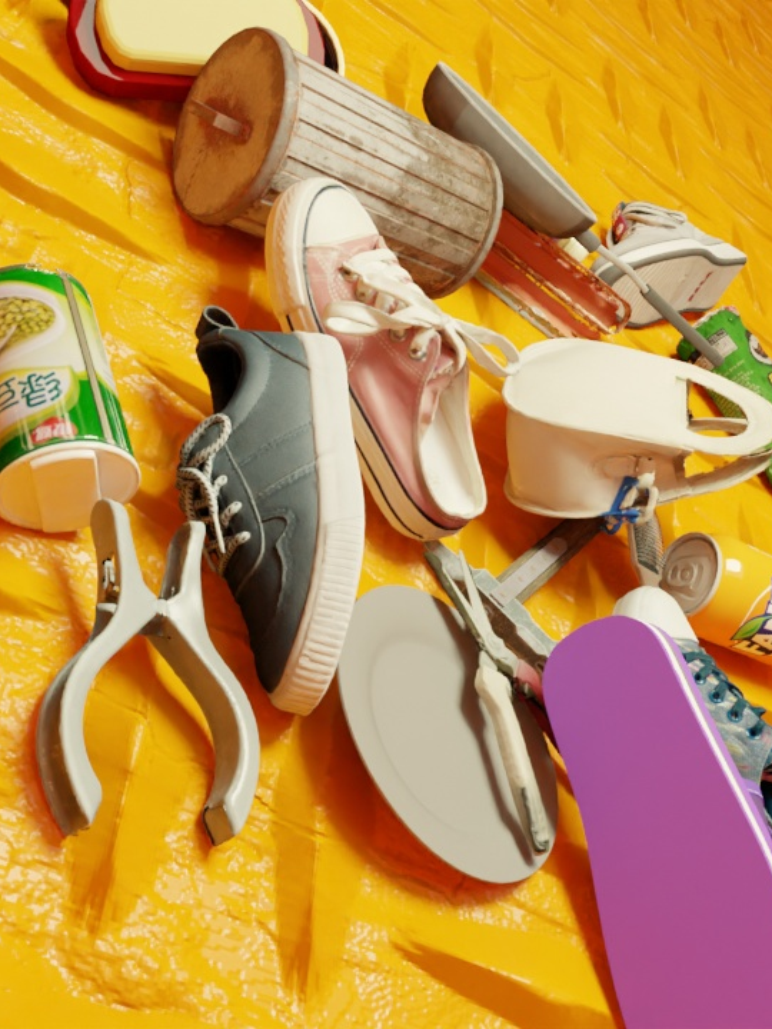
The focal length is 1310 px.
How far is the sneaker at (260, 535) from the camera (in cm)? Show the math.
Edge pixels: (281, 332), (281, 711)
Real size across the view: about 20.0 cm
Size in pixels = 711 - 332 = 379 px
Distance = focal length * real size / size in pixels = 1310 * 20.0 / 379 = 69.1 cm
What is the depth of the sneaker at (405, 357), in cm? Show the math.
Edge pixels: (305, 179), (479, 516)
Real size across the view: about 23.2 cm
Size in pixels = sqrt((479 - 305)^2 + (516 - 179)^2) = 379 px
Distance = focal length * real size / size in pixels = 1310 * 23.2 / 379 = 80.2 cm
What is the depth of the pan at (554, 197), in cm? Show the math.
Edge pixels: (431, 72), (713, 366)
Real size across the view: about 34.4 cm
Size in pixels = sqrt((713 - 431)^2 + (366 - 72)^2) = 407 px
Distance = focal length * real size / size in pixels = 1310 * 34.4 / 407 = 110.7 cm
